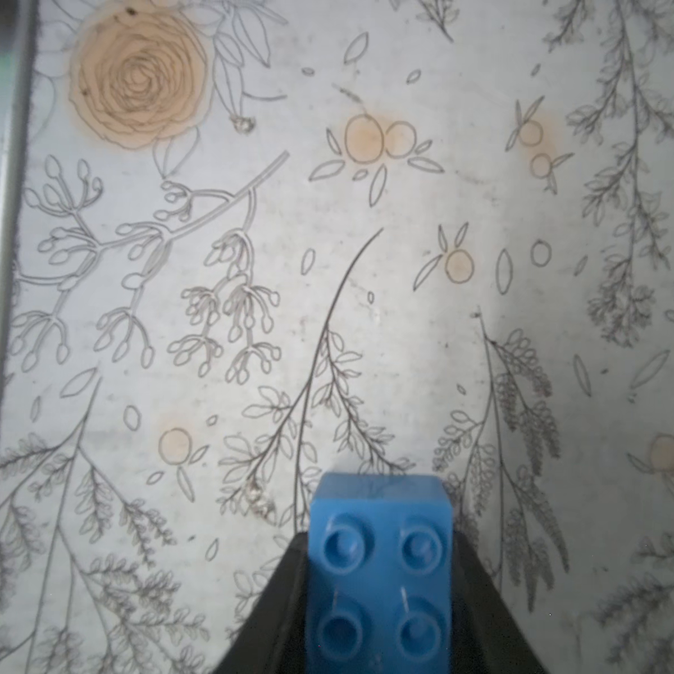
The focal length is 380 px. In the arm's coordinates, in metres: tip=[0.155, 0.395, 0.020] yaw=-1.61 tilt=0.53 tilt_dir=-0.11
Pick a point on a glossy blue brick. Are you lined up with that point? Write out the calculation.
Glossy blue brick: pixel (382, 588)
Spot straight below the gripper: (380, 552)
Offset right in the picture ≈ -0.001 m
Offset up in the picture ≈ 0.000 m
Picture right, in the arm's axes = (cos(yaw), sin(yaw)) = (cos(-1.61), sin(-1.61)) = (-0.039, -0.999)
Picture up, in the arm's axes = (-sin(yaw), cos(yaw)) = (0.999, -0.039)
Move = offset right · picture right + offset up · picture up = -0.001 · (-0.039, -0.999) + 0.000 · (0.999, -0.039) = (0.000, 0.001) m
Goal = tip + move = (0.155, 0.395) + (0.000, 0.001) = (0.155, 0.396) m
Length of the move = √(0.000² + 0.001²) = 0.001 m
Lined up (within 0.02 m)? 0.001 < 0.02, so yes
